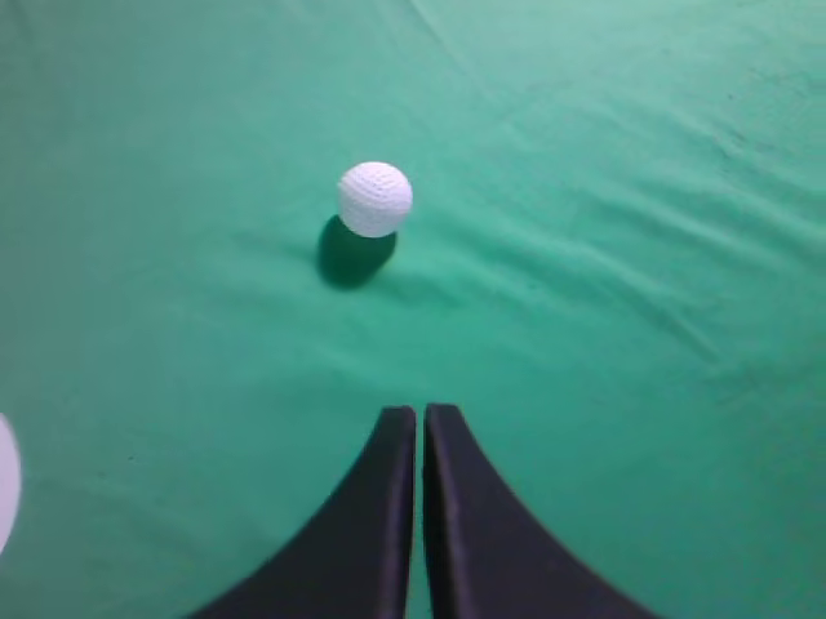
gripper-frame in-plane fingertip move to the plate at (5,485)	17.6 centimeters to the left, 10.3 centimeters down.
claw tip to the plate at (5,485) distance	23.7 centimeters.
